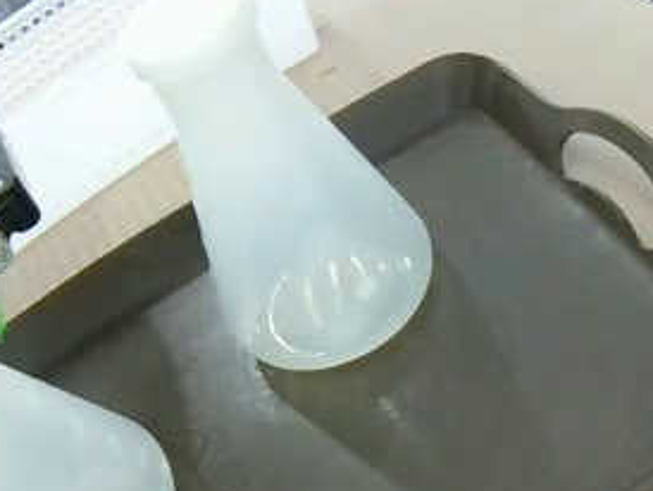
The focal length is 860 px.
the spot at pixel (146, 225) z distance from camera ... 0.53 m
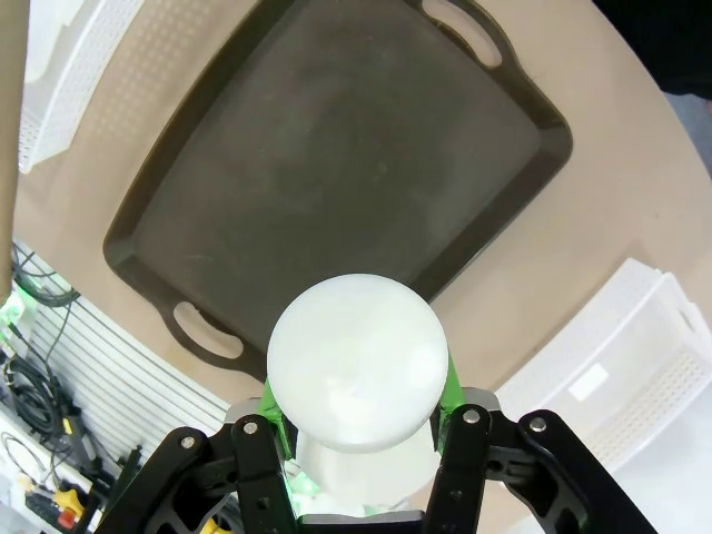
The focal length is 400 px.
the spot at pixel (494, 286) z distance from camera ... 0.39 m
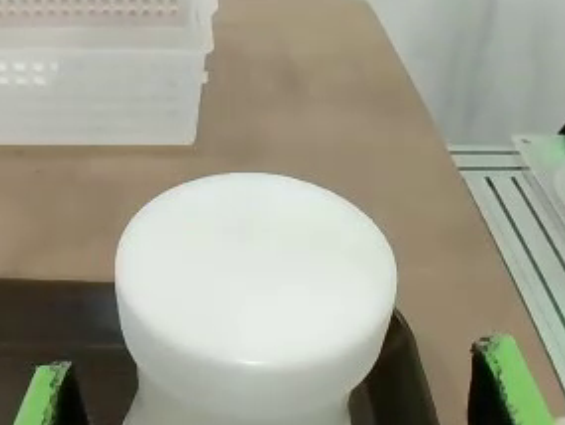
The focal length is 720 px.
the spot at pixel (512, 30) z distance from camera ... 1.53 m
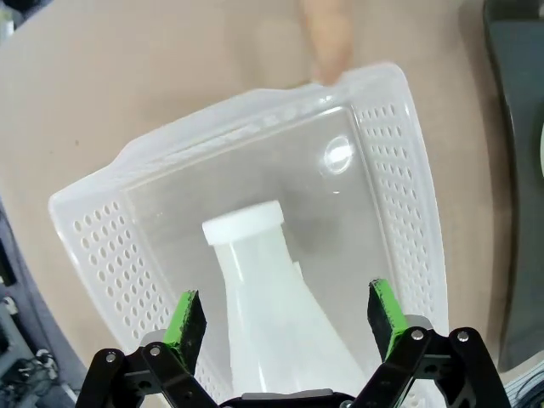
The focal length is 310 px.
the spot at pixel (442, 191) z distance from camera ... 0.22 m
